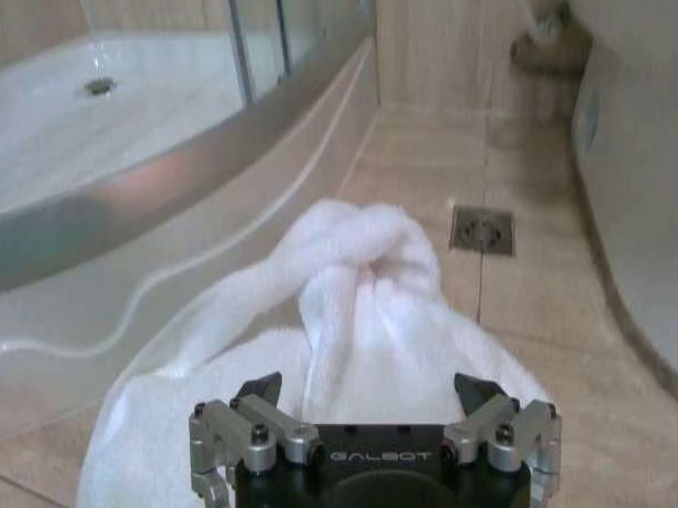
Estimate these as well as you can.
The depth at the spot at column 341, row 440 is 13.4 cm.
The distance between the lens and the spot at column 419, row 246 is 33.8 cm.
Measured from the camera, the spot at column 303, row 450 is 12.3 cm away.
The spot at column 476, row 91 is at a depth of 82.1 cm.
From the camera's viewpoint, the closer of the spot at column 336, row 266 and the spot at column 446, row 284 is the spot at column 336, row 266.
